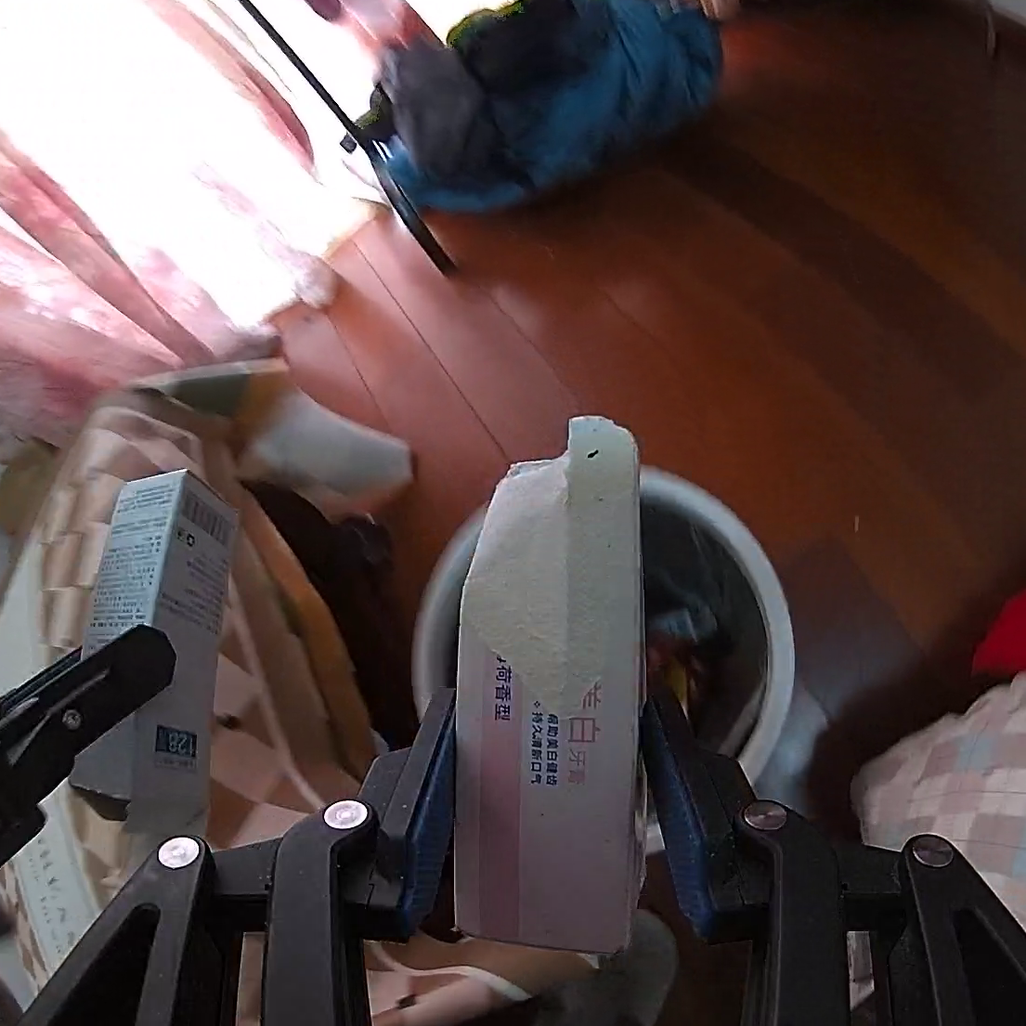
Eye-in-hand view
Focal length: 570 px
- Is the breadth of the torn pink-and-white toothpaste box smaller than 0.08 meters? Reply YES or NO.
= YES
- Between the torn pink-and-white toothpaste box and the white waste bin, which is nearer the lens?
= torn pink-and-white toothpaste box
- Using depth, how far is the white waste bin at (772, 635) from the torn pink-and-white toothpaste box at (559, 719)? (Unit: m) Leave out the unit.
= 0.243
